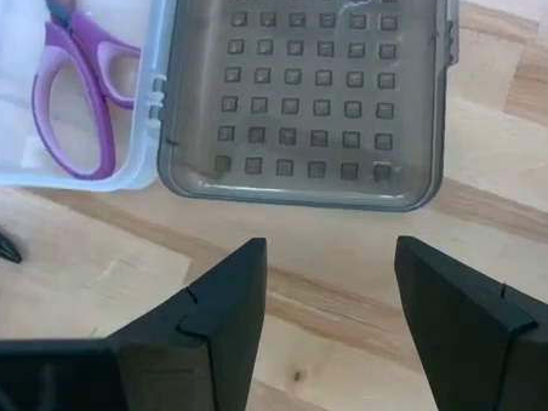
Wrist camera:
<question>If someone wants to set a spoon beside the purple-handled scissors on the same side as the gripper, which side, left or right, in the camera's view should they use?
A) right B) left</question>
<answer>A</answer>
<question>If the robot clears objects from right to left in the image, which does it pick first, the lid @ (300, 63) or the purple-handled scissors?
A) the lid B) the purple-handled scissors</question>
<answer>A</answer>
